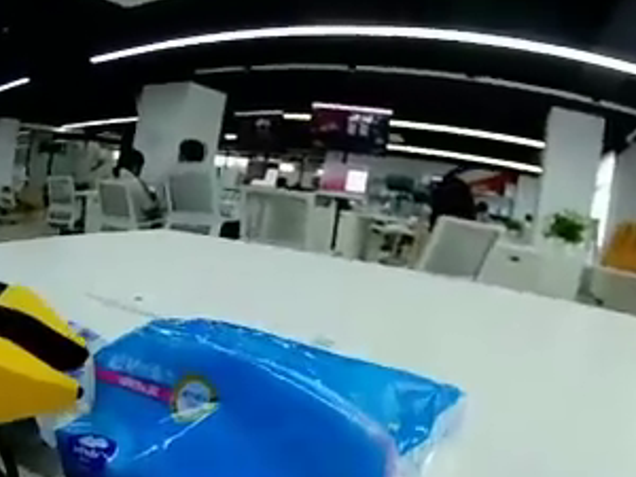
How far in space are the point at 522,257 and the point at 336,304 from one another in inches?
93.03

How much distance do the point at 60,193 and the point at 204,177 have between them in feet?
6.210

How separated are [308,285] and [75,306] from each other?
1.122ft

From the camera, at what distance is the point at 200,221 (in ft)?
10.202

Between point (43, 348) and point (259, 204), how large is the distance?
2.901m

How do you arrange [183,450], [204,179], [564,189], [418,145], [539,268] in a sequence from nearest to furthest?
[183,450] < [539,268] < [204,179] < [564,189] < [418,145]

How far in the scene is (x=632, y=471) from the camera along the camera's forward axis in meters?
0.187

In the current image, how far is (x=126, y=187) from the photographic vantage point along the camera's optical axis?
3.106 meters

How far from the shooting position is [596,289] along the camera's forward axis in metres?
2.496

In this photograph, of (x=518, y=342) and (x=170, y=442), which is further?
(x=518, y=342)

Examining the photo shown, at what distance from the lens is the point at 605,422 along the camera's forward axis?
0.257 m

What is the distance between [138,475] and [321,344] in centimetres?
26.4

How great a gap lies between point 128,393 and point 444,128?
4.870 m

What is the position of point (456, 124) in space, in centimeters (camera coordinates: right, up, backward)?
(146.6, 127.6, -460.2)

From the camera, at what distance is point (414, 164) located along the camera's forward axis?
187.50 inches

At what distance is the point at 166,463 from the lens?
0.415ft

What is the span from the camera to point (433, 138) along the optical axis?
4.683 meters

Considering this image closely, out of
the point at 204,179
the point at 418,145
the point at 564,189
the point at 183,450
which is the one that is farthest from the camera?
the point at 418,145

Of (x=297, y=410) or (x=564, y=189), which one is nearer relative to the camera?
(x=297, y=410)

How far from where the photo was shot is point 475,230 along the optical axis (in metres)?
1.797

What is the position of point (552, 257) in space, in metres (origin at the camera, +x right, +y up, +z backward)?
(1.464, -0.082, -2.552)

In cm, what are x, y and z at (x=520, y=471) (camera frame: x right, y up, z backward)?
(10.5, -11.9, -19.3)

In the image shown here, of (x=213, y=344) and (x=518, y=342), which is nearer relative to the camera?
(x=213, y=344)
